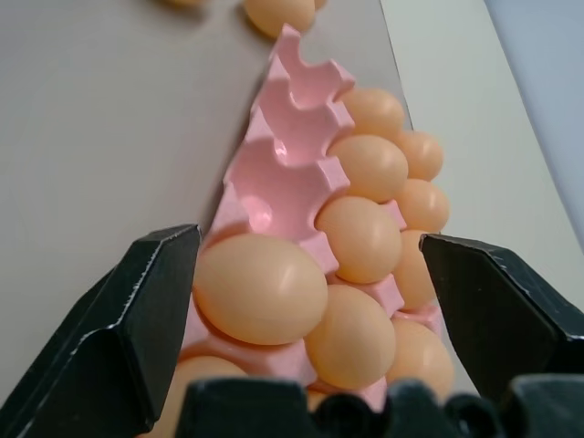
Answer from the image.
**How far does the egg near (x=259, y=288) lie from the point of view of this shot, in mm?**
118

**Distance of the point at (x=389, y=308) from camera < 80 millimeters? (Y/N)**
N

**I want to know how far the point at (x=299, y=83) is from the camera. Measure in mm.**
225

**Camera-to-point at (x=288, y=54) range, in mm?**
217

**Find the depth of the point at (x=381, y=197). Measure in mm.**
190

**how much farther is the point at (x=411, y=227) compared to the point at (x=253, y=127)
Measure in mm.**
38

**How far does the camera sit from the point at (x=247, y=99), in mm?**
212

